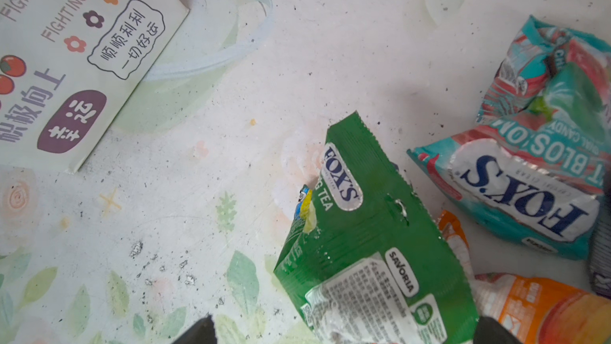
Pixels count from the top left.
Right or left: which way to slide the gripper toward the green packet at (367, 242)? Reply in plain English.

Confirmed: right.

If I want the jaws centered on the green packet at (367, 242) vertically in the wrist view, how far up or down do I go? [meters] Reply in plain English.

Roughly 0.005 m up.

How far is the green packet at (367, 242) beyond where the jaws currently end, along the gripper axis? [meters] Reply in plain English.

That'd be 0.041 m.

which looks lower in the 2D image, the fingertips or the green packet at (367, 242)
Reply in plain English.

In the 2D image, the fingertips appear lower than the green packet at (367, 242).

